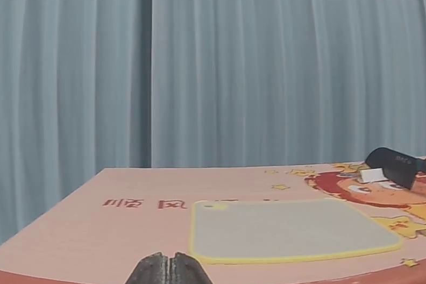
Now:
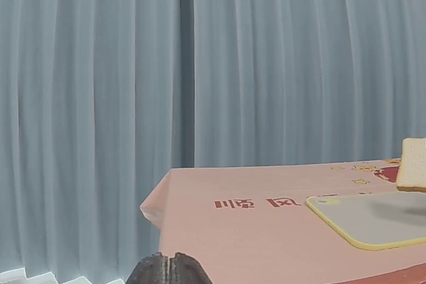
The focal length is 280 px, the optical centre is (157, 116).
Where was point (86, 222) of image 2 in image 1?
hidden
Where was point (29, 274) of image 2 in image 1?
hidden
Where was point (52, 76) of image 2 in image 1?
[20, 78]
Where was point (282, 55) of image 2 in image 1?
[242, 56]
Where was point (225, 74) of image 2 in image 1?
[185, 76]
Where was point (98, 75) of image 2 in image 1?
[62, 77]
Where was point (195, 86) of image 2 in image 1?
[152, 88]
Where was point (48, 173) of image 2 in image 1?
[16, 171]
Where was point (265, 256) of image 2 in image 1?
[94, 252]
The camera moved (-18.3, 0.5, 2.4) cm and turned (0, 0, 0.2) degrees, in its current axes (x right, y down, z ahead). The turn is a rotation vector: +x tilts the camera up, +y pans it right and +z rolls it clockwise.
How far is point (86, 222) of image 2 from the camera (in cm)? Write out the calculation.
Match in image 1: hidden, so can't triangulate
Depth: about 128.8 cm
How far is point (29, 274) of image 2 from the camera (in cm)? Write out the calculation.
Match in image 1: hidden, so can't triangulate
Depth: about 130.0 cm
